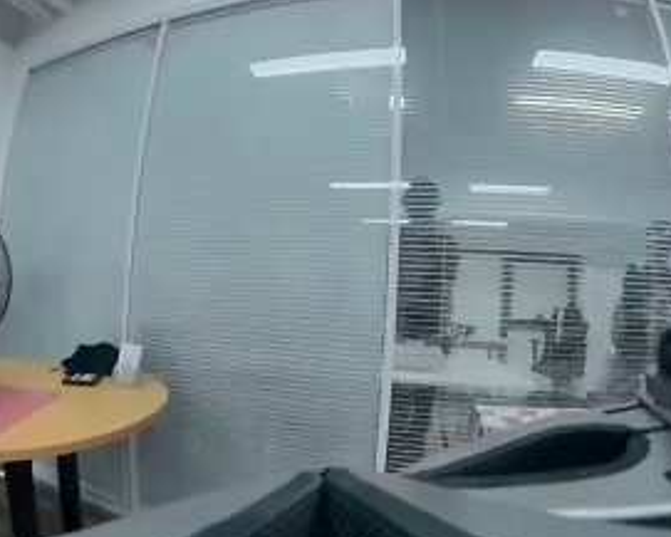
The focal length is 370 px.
Work out how far the surface at (446,77) is from the camera's viewpoint. (Unit: m) Just the number.

1.27

Work out how far the surface at (523,162) is from the camera's viewpoint. (Unit: m) Just the number.

1.19

Work out how far the surface at (236,332) is from the camera's viewpoint. (Unit: m) Just the number.

1.35

Work out how far the surface at (154,320) is from the camera's viewpoint. (Unit: m) Just the number.

1.42

Work out how far the surface at (350,241) is from the camera's viewpoint. (Unit: m) Just the number.

1.29

Work out how far the surface at (303,110) is from the camera's viewpoint. (Unit: m) Just the number.

1.37

does the surface at (568,308) sit further than 3 metres away from the lens
Write 1 for yes and 0 for no.

0

